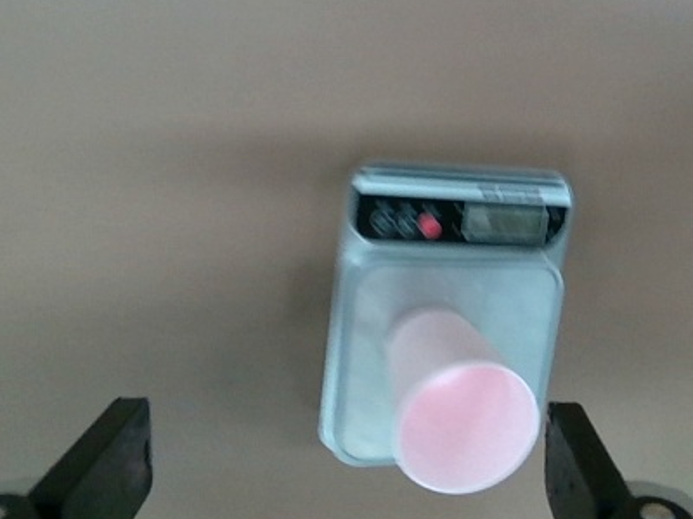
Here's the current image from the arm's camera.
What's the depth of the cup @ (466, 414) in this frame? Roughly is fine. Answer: 34 cm
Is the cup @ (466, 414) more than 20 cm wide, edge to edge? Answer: no
